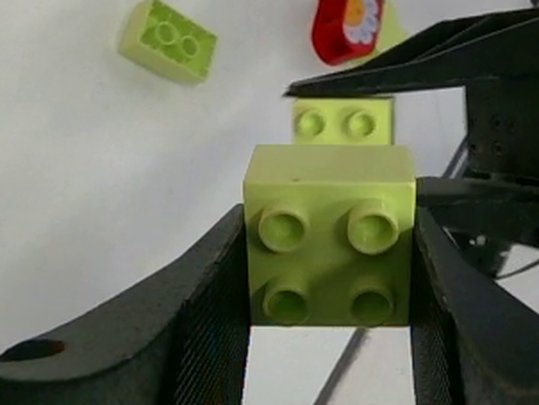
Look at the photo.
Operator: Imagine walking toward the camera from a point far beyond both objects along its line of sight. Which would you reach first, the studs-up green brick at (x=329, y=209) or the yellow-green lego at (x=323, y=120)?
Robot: the yellow-green lego
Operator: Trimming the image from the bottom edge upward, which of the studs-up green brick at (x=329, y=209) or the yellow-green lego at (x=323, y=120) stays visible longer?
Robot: the yellow-green lego
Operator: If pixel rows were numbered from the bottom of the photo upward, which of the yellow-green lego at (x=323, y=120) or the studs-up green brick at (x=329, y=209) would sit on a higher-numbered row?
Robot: the yellow-green lego
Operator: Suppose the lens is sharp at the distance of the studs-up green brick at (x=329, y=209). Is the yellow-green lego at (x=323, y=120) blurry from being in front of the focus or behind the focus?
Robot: behind the focus
